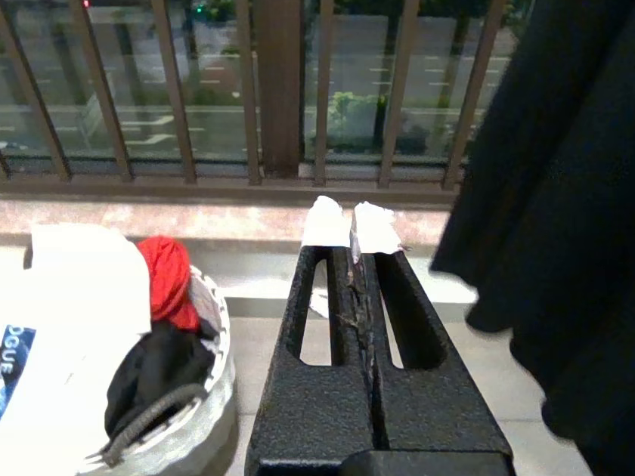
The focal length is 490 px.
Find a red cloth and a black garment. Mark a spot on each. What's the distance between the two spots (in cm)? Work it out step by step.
Red cloth: pixel (164, 251), depth ≈ 79.2 cm
Black garment: pixel (168, 363), depth ≈ 68.8 cm
Difference in the image plane ≈ 15.7 cm
Depth difference = 79.2 - 68.8 = 10.4 cm
Straight-line distance = √(difference in the image plane² + depth difference²) = √(15.7² + 10.4²) = 18.8 cm
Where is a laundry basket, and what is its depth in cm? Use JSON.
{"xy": [178, 459], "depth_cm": 69.6}
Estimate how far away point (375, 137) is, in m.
0.94
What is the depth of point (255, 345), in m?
1.10
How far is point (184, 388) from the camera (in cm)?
60.6
